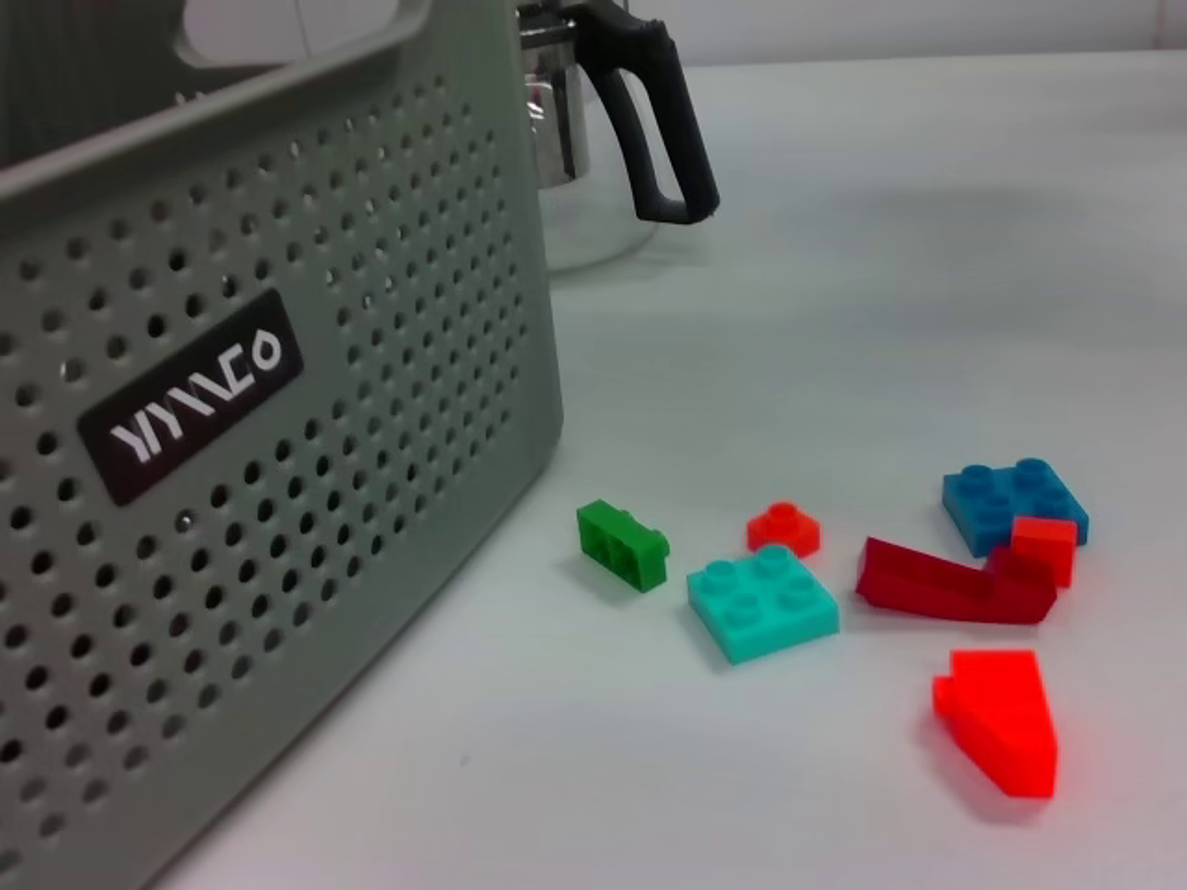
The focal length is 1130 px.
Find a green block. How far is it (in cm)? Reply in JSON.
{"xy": [616, 542], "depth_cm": 33.4}
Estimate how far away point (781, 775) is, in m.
0.265
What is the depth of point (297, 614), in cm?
27.7
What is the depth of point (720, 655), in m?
0.304
